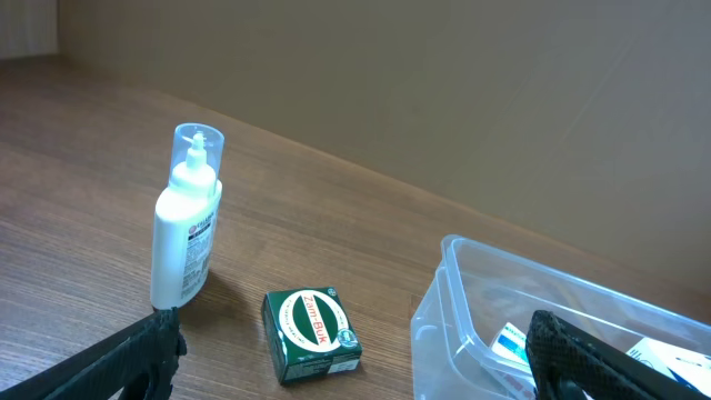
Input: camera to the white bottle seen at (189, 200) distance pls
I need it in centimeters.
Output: The camera is 23.0 cm from the white bottle seen at (189, 200).
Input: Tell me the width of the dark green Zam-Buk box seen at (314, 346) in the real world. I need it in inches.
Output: 2.4 in
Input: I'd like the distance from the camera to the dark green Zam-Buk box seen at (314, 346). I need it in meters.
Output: 0.259 m, roughly.
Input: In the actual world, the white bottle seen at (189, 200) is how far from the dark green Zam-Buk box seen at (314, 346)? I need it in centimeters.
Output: About 13.3 cm, straight-line.
